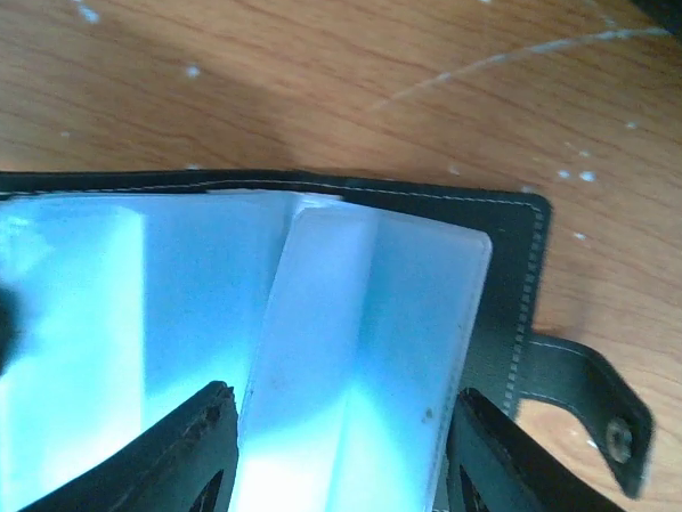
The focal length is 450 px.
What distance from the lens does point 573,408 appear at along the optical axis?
0.421 ft

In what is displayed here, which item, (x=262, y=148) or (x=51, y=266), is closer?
(x=51, y=266)

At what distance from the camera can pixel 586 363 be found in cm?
12.5

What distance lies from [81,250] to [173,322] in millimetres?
26

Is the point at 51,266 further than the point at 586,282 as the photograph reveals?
No

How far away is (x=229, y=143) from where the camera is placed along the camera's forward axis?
126 mm

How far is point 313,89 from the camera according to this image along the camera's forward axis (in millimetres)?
122

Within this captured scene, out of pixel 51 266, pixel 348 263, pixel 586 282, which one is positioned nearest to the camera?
pixel 51 266

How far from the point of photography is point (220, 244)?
110 millimetres

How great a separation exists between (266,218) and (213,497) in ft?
0.217

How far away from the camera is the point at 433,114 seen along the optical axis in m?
0.122

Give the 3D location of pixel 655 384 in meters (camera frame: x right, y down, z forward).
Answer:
(0.098, 0.040, 0.137)

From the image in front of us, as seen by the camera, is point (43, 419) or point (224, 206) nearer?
point (43, 419)

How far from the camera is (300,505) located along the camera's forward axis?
10.2 centimetres

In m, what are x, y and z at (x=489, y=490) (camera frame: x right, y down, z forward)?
(0.024, 0.037, 0.070)

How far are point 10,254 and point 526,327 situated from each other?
0.410ft

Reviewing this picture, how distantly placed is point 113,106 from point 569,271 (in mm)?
140

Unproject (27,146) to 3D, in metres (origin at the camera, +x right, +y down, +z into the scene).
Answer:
(-0.092, -0.032, 0.129)

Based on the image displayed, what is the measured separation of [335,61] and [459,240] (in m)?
0.059

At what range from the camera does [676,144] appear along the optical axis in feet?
0.397

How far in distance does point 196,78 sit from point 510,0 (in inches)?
3.40

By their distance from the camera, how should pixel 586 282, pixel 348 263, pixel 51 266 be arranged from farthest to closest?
pixel 586 282
pixel 348 263
pixel 51 266

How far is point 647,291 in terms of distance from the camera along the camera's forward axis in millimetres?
131
